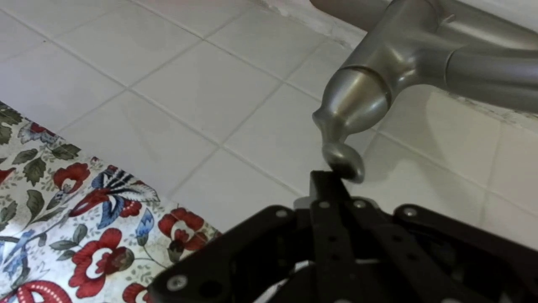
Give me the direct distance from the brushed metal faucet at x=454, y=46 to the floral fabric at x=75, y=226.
~24.1 cm
